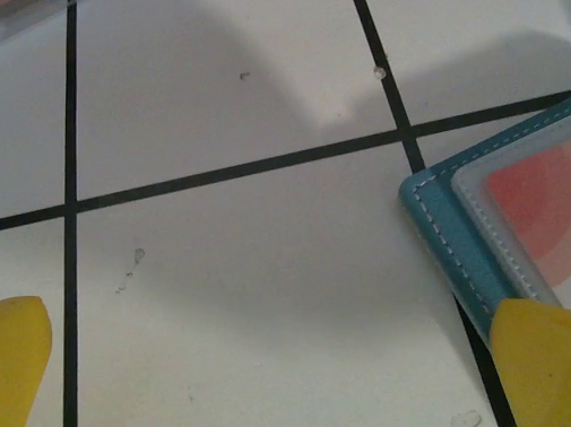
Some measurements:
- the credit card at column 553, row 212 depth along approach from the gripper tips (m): 0.018
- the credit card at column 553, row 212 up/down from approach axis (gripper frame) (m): 0.016 up
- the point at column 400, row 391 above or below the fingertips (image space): below
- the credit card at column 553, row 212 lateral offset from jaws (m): 0.066 to the right
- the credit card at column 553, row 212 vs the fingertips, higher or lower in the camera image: higher
